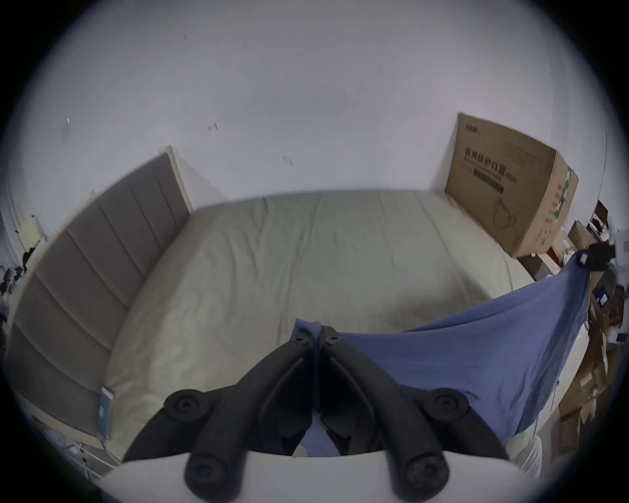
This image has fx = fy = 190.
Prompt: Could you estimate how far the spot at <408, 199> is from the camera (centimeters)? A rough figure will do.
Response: Approx. 82 centimeters.

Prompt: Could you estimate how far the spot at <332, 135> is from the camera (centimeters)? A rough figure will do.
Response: Approx. 75 centimeters.

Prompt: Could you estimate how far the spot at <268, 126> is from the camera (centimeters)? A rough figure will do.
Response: Approx. 69 centimeters.

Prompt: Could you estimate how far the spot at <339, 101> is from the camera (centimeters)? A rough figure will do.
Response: Approx. 64 centimeters.

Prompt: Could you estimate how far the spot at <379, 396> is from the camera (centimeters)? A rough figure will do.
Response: Approx. 5 centimeters.

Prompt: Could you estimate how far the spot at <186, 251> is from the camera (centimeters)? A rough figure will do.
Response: Approx. 61 centimeters.

